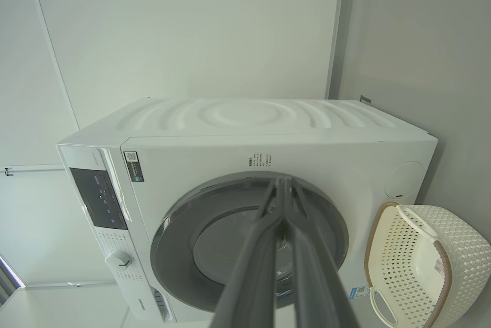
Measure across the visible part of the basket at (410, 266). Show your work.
Actual size ~ 28.0 cm
Edges: (365, 262), (490, 274)
Apparent size = sqrt((490 - 365)**2 + (274 - 262)**2) = 126 px
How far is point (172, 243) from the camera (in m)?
0.434
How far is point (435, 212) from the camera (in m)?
0.485
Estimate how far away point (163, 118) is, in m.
0.521
